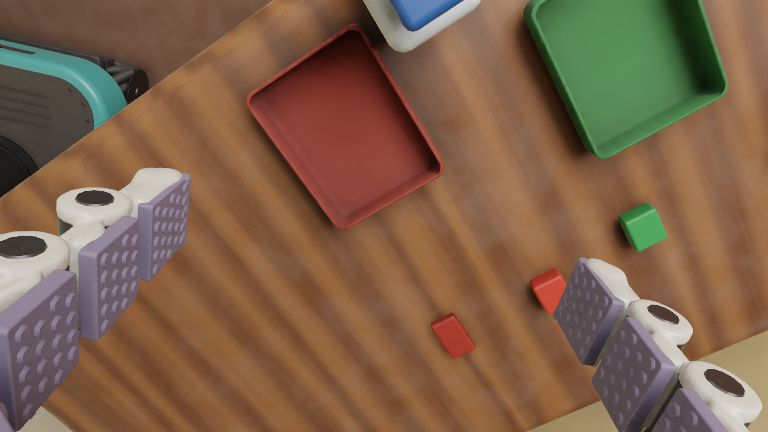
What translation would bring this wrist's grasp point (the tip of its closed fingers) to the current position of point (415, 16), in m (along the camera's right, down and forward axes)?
(0.014, -0.099, 0.071)

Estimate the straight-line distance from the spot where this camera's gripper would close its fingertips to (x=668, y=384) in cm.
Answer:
8.0

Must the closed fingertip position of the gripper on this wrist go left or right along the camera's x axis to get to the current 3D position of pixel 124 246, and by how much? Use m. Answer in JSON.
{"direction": "left", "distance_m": 0.056}

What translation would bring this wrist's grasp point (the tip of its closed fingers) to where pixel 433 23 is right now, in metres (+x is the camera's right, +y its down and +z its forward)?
(0.028, -0.117, 0.124)

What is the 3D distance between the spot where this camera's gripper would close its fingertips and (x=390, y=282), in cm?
34.9

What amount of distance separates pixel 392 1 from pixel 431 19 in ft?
0.063

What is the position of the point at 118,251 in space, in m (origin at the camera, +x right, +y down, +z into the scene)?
(-0.057, 0.008, 0.105)

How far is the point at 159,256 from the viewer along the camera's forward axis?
0.128 meters

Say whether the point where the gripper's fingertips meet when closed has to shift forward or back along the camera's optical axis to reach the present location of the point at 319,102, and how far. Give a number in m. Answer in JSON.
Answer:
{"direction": "forward", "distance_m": 0.267}

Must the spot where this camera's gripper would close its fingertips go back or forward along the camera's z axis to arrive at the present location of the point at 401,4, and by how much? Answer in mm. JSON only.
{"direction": "forward", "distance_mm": 69}

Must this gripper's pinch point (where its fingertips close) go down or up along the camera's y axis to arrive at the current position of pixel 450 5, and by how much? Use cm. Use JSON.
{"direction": "up", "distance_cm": 10.4}

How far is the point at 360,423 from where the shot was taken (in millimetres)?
572

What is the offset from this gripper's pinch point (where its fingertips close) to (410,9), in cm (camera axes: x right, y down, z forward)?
(1.2, -10.2, 7.0)

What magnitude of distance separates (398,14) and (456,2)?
0.026 meters

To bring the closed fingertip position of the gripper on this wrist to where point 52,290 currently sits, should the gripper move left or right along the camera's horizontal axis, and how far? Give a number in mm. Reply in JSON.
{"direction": "left", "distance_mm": 57}

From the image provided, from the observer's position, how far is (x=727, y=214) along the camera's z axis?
0.461 metres

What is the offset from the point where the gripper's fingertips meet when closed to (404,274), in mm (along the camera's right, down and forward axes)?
(21, 48, 340)

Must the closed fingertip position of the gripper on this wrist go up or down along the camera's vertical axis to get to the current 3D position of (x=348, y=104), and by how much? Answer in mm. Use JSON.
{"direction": "up", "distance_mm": 104}

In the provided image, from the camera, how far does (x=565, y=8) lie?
385 mm
